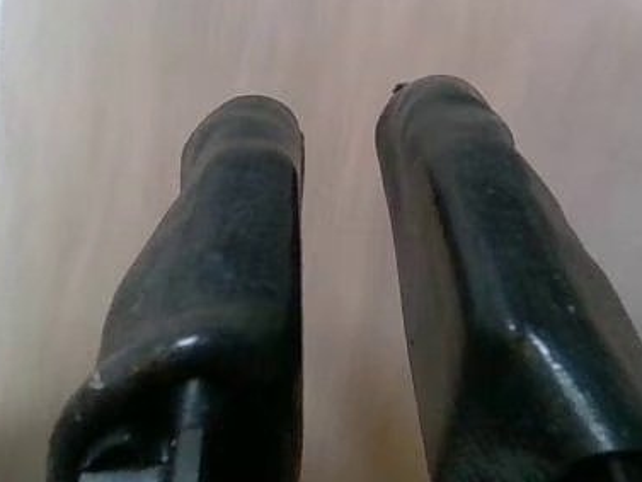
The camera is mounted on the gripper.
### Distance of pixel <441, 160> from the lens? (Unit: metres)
0.071

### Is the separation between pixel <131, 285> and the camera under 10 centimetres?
Yes.

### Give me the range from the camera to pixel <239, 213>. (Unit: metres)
0.063

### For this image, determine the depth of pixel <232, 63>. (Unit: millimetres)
183

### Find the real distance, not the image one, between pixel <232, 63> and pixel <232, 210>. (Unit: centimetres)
12.9

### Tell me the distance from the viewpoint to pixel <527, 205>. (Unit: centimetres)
6.4

